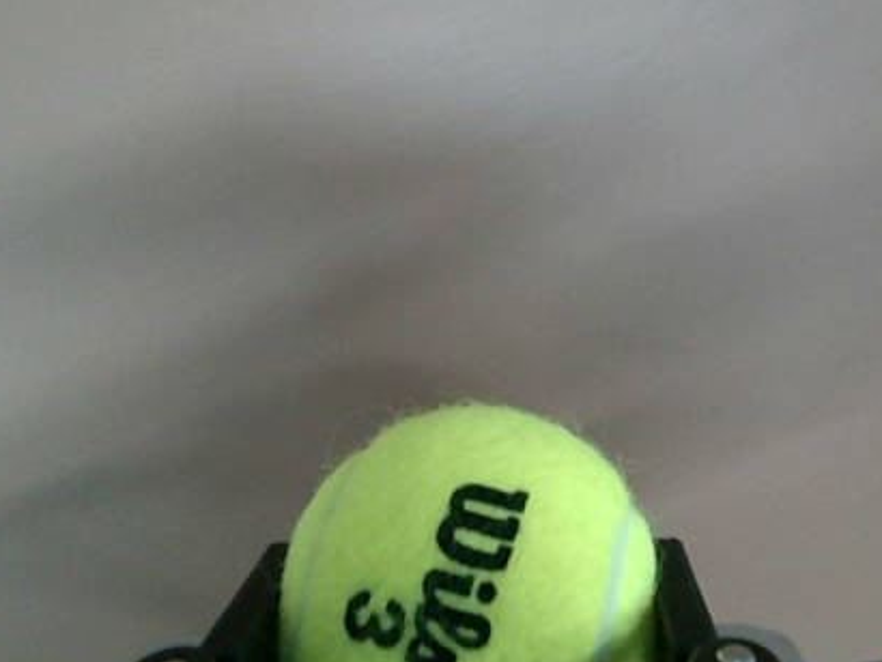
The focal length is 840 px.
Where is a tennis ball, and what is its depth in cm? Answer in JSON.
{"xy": [470, 574], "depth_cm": 11.7}
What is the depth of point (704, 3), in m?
0.225
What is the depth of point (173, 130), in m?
0.216
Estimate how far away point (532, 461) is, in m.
0.129
